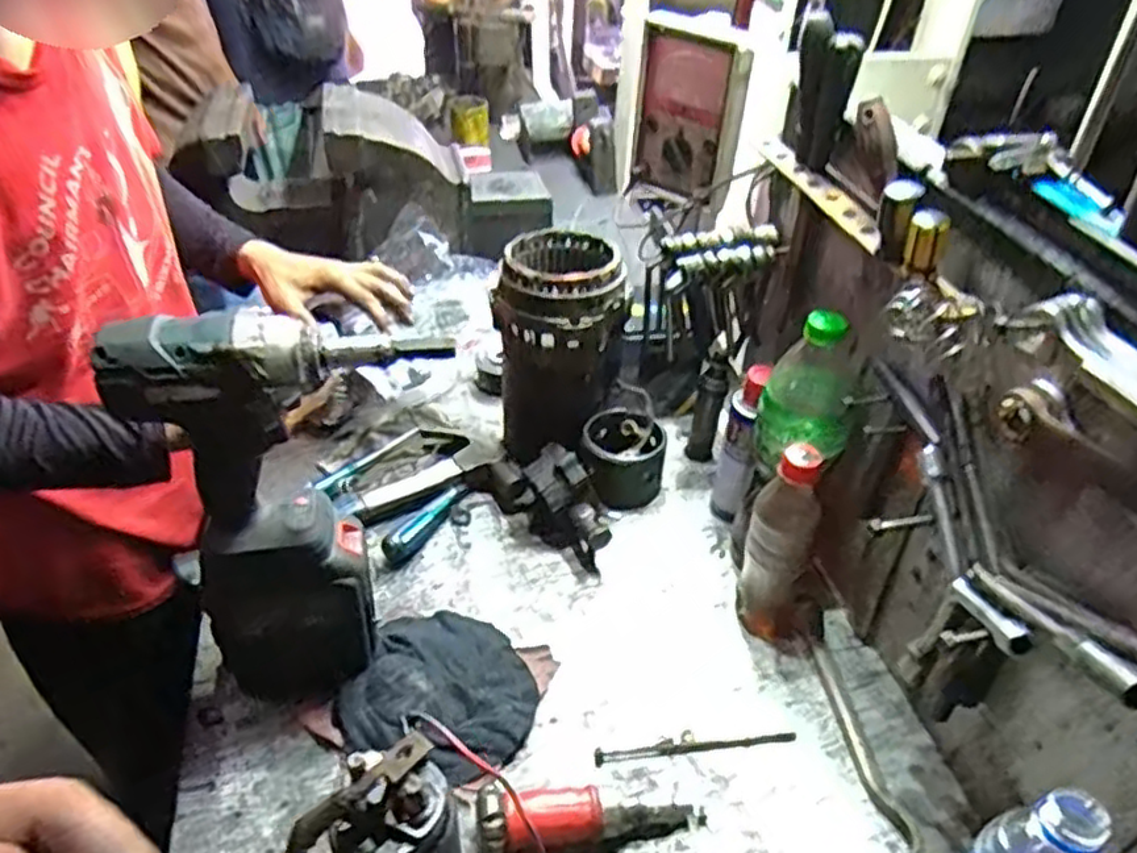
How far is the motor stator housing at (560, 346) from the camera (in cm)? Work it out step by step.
Opposite edges: (553, 226), (575, 448)
Physical size ≈ 23.4 cm
Size in pixels = √((575 − 553)² + (448 − 226)²) = 223 px
Focal length ≈ 830 px
Depth = focal length × physical size ÷ size in pixels = 830 × 23.4 ÷ 223 = 87.1 cm
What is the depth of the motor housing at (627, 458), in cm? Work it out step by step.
Opposite edges: (622, 407), (622, 511)
Physical size ≈ 11.0 cm
Size in pixels = 511 − 407 = 104 px
Depth = focal length × physical size ÷ size in pixels = 830 × 11.0 ÷ 104 = 87.8 cm
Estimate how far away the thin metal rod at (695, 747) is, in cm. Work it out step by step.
Opposite edges: (594, 757), (793, 732)
Physical size ≈ 15.9 cm
Size in pixels = √((793 − 594)² + (757 − 732)²) = 201 px
Depth = focal length × physical size ÷ size in pixels = 830 × 15.9 ÷ 201 = 65.7 cm
